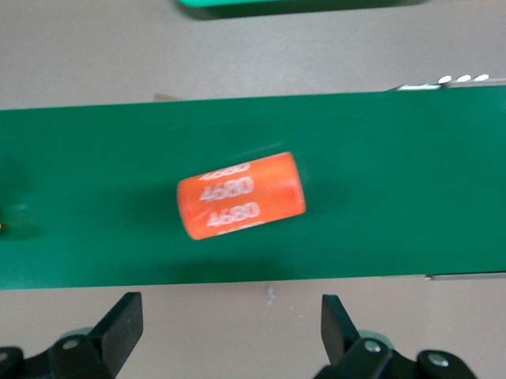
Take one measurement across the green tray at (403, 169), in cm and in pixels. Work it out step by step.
Physical size ≈ 14.4 cm
Edges: (249, 98), (256, 279)
Size in the image = √((256 - 249)² + (279 - 98)²) = 181 px
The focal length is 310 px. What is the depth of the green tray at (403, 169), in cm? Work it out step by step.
Distance = focal length × physical size / size in the image = 310 × 14.4 / 181 = 24.7 cm
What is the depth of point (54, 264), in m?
0.252
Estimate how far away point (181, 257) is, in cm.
25.0
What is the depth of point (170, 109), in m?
0.229
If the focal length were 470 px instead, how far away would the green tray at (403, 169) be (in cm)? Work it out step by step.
Distance = focal length × physical size / size in the image = 470 × 14.4 / 181 = 37.4 cm
